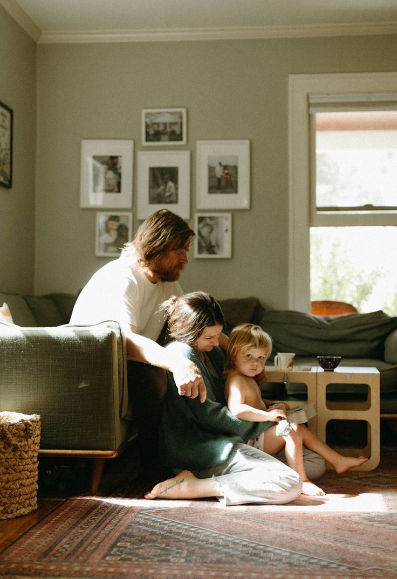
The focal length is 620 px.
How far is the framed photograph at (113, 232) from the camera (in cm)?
439.1
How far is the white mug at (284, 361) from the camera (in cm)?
289.8
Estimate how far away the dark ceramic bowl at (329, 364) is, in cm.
291.4
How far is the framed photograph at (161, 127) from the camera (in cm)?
437.9
